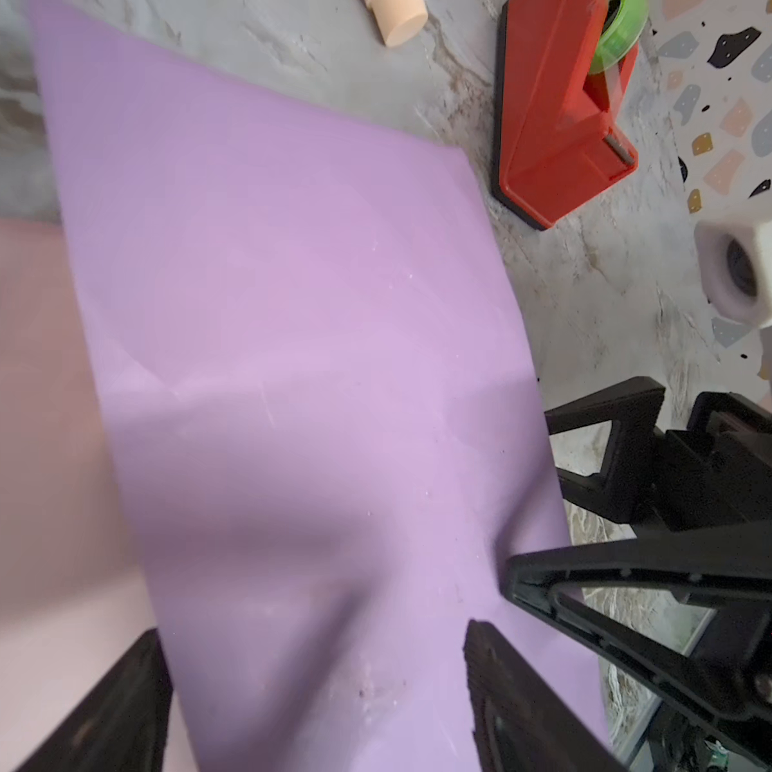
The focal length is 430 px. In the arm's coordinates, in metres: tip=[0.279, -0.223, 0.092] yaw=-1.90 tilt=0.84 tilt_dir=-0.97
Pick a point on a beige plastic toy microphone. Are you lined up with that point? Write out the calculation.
Beige plastic toy microphone: pixel (396, 25)
Going straight down, the gripper lands at: (197, 590)
Gap right in the picture: about 0.087 m
Gap up in the picture: about 0.261 m
Picture right, in the arm's axes = (cos(yaw), sin(yaw)) = (cos(-1.90), sin(-1.90)) = (-0.323, -0.946)
Picture up, in the arm's axes = (-sin(yaw), cos(yaw)) = (0.946, -0.323)
Move = gap right * picture right + gap up * picture up = 0.087 * (-0.323, -0.946) + 0.261 * (0.946, -0.323) = (0.219, -0.167) m
New position = tip + move = (0.279, -0.223) + (0.219, -0.167) = (0.498, -0.390) m
Length of the move = sqrt(0.219^2 + (-0.167)^2) = 0.275 m
Lined up (within 0.02 m)? 0.275 >= 0.02, so no
